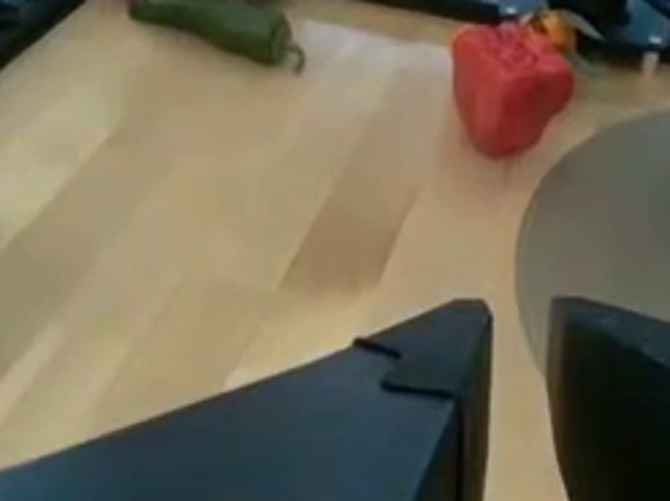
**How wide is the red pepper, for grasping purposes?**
7.0 centimeters

